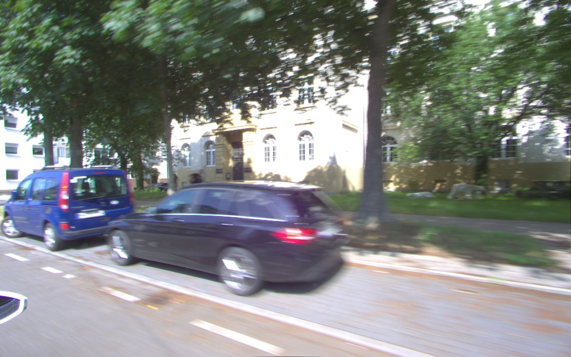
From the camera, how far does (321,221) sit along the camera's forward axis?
3816 millimetres

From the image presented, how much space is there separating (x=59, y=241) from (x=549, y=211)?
14.0 m

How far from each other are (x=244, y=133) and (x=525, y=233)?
20441 mm

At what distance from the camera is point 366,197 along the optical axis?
6989 millimetres

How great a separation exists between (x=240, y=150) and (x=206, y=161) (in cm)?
418

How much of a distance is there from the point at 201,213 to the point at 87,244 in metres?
4.36

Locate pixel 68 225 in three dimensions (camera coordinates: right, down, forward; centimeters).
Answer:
(-472, 88, 633)

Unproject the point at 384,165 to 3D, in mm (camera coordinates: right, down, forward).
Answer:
(2347, -420, 6937)

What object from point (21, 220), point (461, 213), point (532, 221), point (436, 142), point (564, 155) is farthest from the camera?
point (564, 155)

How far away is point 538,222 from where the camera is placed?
26.4ft

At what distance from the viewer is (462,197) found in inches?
657

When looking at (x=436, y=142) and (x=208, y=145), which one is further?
(x=208, y=145)

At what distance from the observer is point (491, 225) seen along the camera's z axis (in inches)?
312

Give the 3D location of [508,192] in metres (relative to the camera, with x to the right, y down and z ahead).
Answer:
(15.61, 0.54, 20.51)

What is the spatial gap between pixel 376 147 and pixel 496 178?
19028mm

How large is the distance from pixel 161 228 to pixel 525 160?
24.1 meters

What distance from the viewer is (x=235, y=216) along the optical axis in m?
4.02

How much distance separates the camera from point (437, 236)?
237 inches

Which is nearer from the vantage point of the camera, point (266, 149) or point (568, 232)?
point (568, 232)

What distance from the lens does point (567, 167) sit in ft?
61.9

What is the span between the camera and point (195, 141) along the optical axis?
91.6 feet

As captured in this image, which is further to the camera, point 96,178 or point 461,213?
point 461,213

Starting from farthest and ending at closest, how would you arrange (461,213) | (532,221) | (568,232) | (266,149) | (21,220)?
(266,149)
(461,213)
(532,221)
(21,220)
(568,232)
